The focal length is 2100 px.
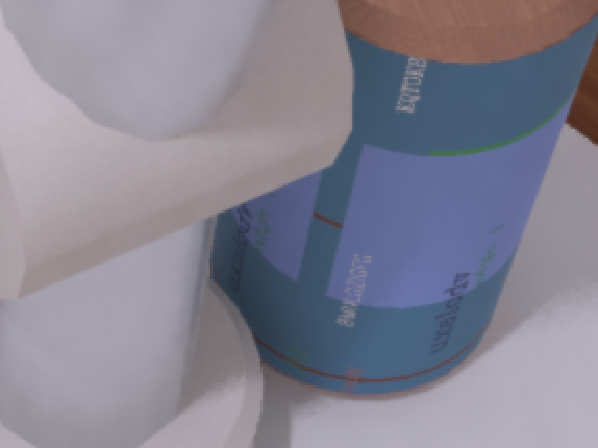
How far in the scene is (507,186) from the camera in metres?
0.416

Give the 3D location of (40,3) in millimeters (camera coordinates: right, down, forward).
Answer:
(-38, -32, 306)

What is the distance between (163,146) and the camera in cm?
33.0

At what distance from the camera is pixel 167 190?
33.7 cm

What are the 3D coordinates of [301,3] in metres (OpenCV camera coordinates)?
(0.000, -0.035, 0.338)

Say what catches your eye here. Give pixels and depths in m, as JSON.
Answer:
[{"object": "can", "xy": [442, 96], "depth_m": 0.385}]

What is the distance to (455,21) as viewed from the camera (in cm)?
37.6

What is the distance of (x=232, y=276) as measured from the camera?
0.461 metres

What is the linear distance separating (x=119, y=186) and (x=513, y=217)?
124 mm

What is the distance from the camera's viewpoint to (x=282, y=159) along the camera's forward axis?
348mm

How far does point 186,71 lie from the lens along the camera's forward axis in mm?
311

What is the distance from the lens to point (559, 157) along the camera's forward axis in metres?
0.521
